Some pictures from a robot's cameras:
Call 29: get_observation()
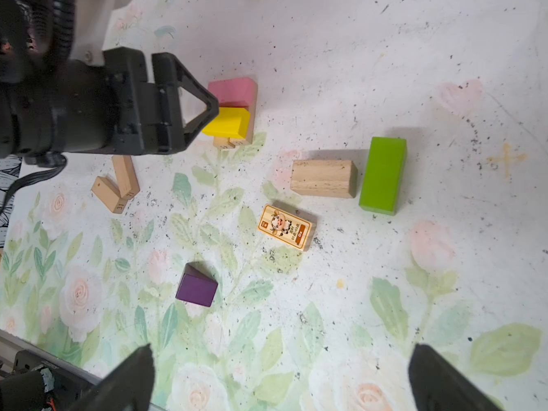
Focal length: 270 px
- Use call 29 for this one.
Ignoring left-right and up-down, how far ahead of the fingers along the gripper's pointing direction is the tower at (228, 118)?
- 0.272 m.
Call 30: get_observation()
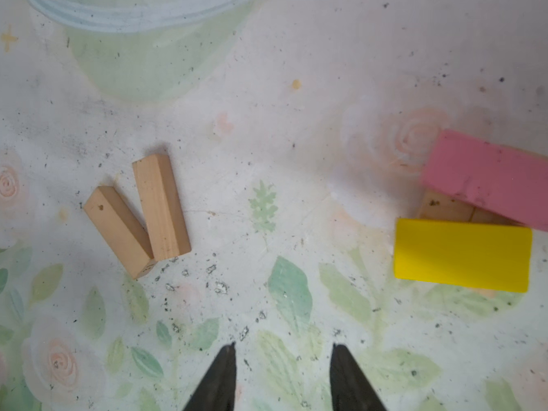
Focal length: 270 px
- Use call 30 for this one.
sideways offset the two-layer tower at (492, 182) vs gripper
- 0.104 m right.
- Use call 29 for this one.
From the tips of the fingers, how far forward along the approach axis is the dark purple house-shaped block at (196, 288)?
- 0.185 m.
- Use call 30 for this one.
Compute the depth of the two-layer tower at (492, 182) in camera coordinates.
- 0.134 m.
